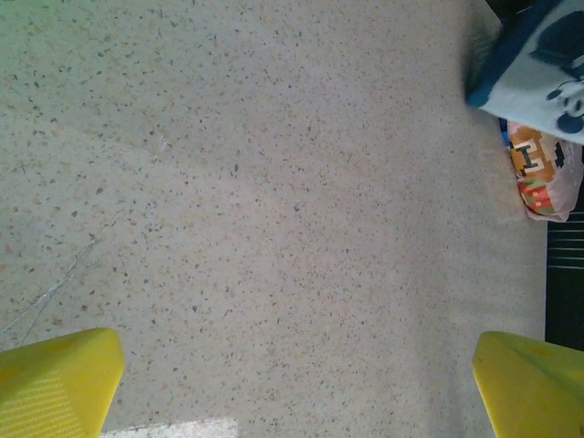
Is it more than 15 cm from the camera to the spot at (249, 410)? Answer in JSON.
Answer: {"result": true}
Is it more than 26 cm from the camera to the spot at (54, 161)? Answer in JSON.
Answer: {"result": false}
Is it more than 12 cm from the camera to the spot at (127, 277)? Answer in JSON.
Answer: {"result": true}
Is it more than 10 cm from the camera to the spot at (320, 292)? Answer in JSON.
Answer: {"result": true}
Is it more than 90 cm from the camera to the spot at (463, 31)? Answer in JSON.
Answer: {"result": false}
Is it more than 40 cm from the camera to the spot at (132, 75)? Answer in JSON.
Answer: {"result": false}
